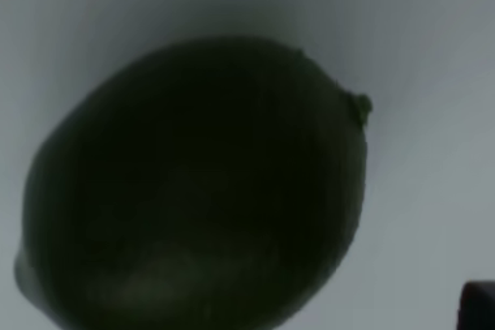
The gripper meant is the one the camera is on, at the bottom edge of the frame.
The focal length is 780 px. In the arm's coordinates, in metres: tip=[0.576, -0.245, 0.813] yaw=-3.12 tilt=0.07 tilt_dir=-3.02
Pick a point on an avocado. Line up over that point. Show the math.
Avocado: pixel (194, 196)
Where the gripper would land: (183, 253)
Gap right in the image ≈ 0.002 m
Gap up in the image ≈ 0.009 m
Image right, in the arm's axes = (cos(yaw), sin(yaw)) = (cos(-3.12), sin(-3.12)) = (-1.000, -0.022)
Image up, in the arm's axes = (-sin(yaw), cos(yaw)) = (0.022, -1.000)
Move = gap right × image right + gap up × image up = 0.002 × (-1.000, -0.022) + 0.009 × (0.022, -1.000) = (-0.002, -0.009) m
Target = tip + move = (0.576, -0.245) + (-0.002, -0.009) = (0.574, -0.254) m
Distance to move = √((-0.002)² + (-0.009)²) = 0.009 m
Lined up before moving (within 0.02 m)? 0.009 < 0.02, so yes
